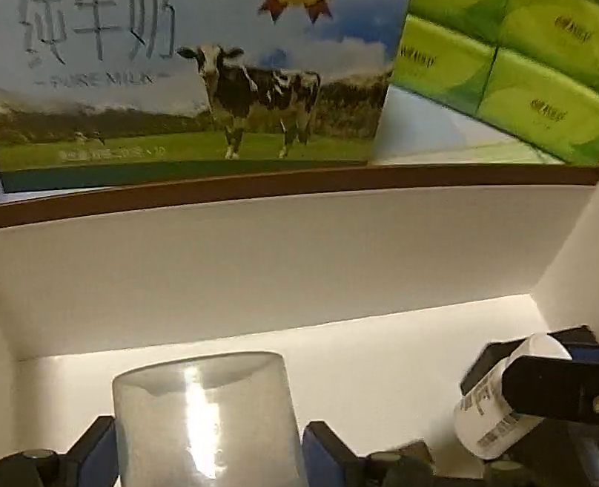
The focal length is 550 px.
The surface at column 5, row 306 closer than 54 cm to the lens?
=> Yes
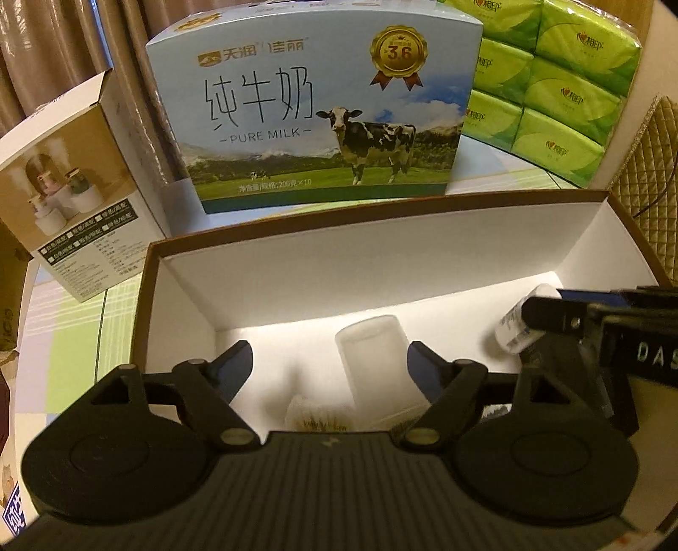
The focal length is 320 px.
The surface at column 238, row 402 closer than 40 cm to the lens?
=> Yes
